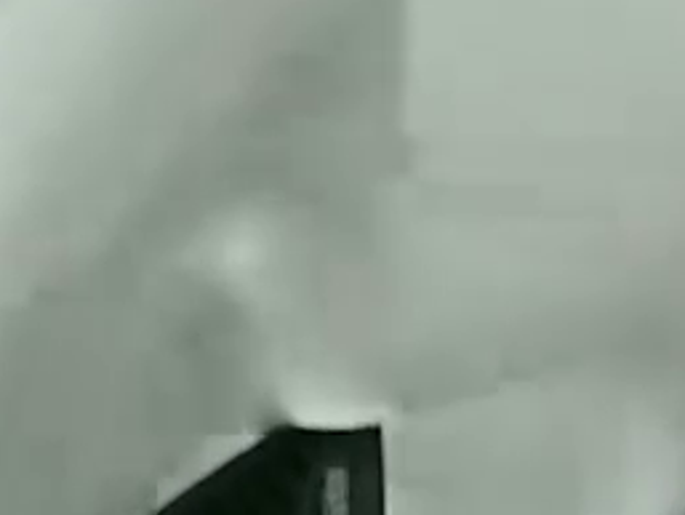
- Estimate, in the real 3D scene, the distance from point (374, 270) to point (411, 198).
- 11 millimeters
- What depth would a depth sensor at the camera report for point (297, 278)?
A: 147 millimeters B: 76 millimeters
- A: 147 millimeters
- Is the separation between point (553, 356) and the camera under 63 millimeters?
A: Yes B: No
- B: No
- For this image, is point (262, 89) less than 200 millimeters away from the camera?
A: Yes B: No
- A: Yes
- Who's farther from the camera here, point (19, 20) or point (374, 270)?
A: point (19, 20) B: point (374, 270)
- B: point (374, 270)
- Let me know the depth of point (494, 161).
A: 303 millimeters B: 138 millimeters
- B: 138 millimeters
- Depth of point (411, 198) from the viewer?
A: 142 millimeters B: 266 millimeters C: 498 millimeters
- A: 142 millimeters
